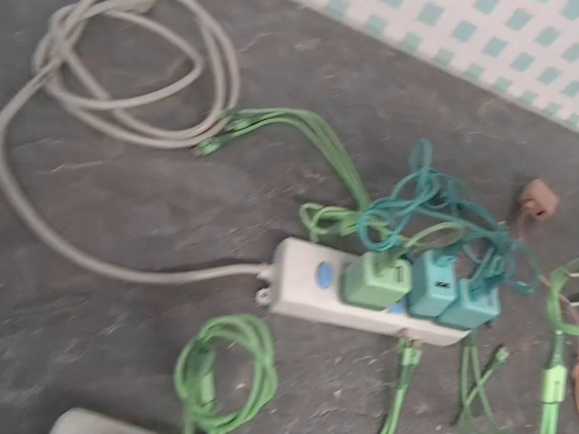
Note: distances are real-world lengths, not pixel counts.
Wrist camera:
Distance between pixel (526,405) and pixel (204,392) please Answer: about 31.7 centimetres
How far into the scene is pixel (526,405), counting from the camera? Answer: about 41.7 centimetres
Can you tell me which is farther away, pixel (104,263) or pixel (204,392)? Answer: pixel (104,263)
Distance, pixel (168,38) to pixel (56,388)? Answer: about 29.4 centimetres
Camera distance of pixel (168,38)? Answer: about 45.3 centimetres
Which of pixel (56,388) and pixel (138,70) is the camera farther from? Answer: pixel (138,70)
